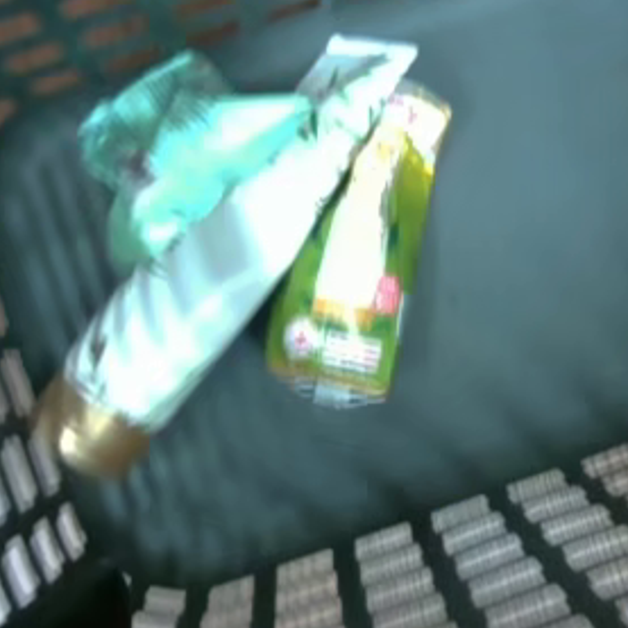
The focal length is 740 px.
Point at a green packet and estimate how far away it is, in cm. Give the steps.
Location: (334, 336)
Edge pixels: (315, 230), (419, 256)
Apparent span = √((419 − 315)² + (256 − 230)²) = 107 px
Actual span ≈ 4.6 cm
Depth = focal length × actual span / apparent span = 740 × 4.6 / 107 = 31.8 cm
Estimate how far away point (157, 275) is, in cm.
29.0
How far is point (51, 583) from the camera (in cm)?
28.4
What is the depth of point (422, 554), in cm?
29.8
